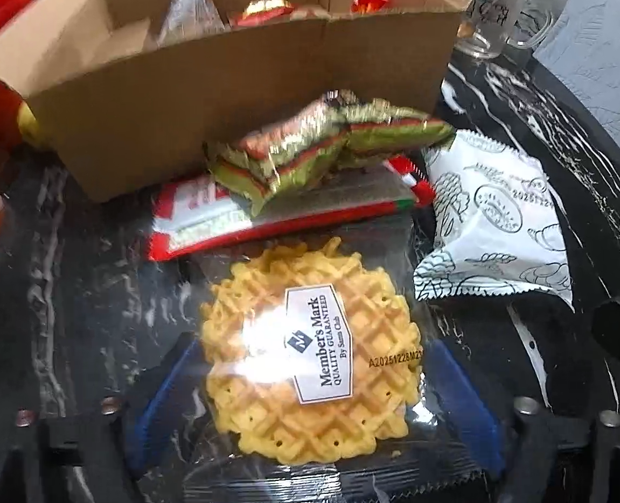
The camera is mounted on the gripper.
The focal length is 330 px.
Q1. The surface at <318, 318> closer than 0.3 m to the lens?
[a] Yes
[b] No
A1. [a]

Q2. So how far away from us is the surface at <348, 104> in this picture?
[a] 0.072 m
[b] 0.121 m
[c] 0.205 m
A2. [b]

Q3. How far from the camera would you say the surface at <216, 419> is?
[a] 0.199 m
[b] 0.101 m
[c] 0.391 m
A3. [b]

Q4. Does the surface at <306, 440> appear deeper in the image than the surface at <462, 198>?
[a] Yes
[b] No
A4. [b]

Q5. Tell me how far into the scene the surface at <346, 498> sits, measured from the camera.
[a] 0.255 m
[b] 0.165 m
[c] 0.393 m
[d] 0.107 m
A5. [d]

